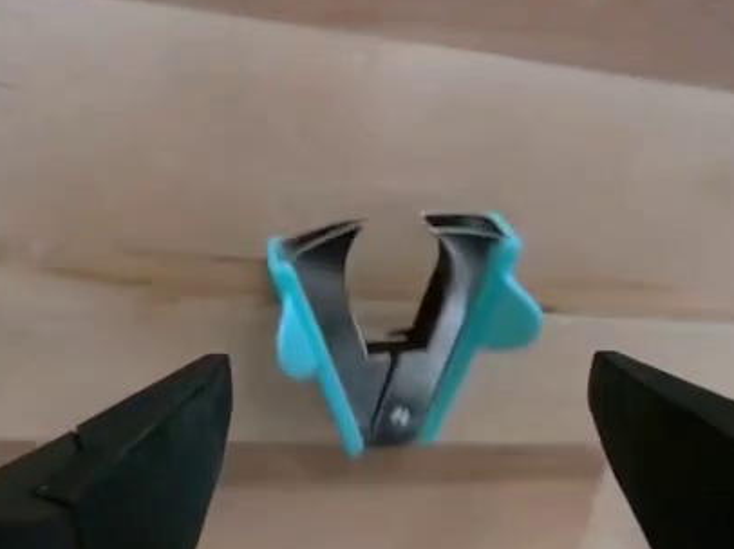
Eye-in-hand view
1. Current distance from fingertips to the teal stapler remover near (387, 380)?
1.8 cm
